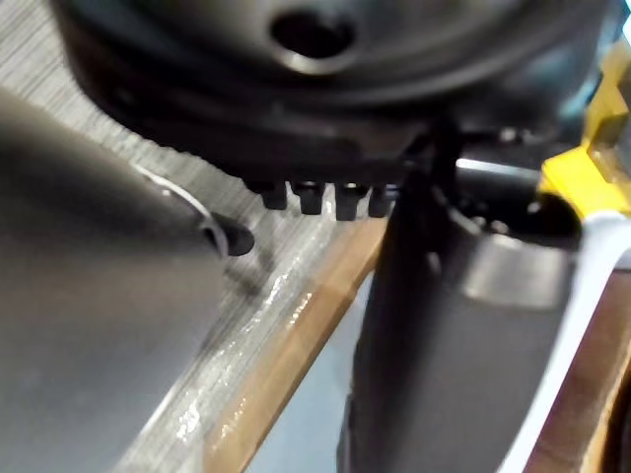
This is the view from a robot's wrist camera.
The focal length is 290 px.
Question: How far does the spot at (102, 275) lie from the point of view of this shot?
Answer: 113 millimetres

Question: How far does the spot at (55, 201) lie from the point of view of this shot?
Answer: 104 millimetres

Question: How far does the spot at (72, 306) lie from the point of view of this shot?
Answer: 99 millimetres

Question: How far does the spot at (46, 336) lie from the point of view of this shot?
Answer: 90 millimetres

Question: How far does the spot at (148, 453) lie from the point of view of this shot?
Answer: 578 millimetres

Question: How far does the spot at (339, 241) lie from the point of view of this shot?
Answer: 649 millimetres

